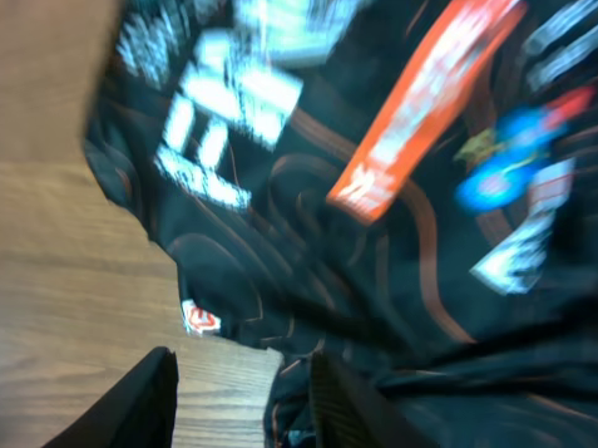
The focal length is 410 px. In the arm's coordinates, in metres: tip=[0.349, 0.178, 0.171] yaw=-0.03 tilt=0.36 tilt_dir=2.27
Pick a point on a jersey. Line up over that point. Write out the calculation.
Jersey: at (478, 308)
Going straight down, the gripper lands at: (300, 251)
Offset right in the picture ~ 0.087 m
Offset up in the picture ~ -0.023 m
Picture right, in the arm's axes = (cos(yaw), sin(yaw)) = (cos(-0.03), sin(-0.03)) = (1.000, -0.030)
Picture up, in the arm's axes = (-sin(yaw), cos(yaw)) = (0.030, 1.000)
Move = offset right * picture right + offset up * picture up = 0.087 * (1.000, -0.030) + (-0.023) * (0.030, 1.000) = (0.086, -0.026) m
New position = tip + move = (0.349, 0.178) + (0.086, -0.026) = (0.435, 0.152) m
Length of the move = sqrt(0.086**2 + (-0.026)**2) = 0.090 m
Lined up before the move (within 0.02 m)? 0.090 >= 0.02, so no
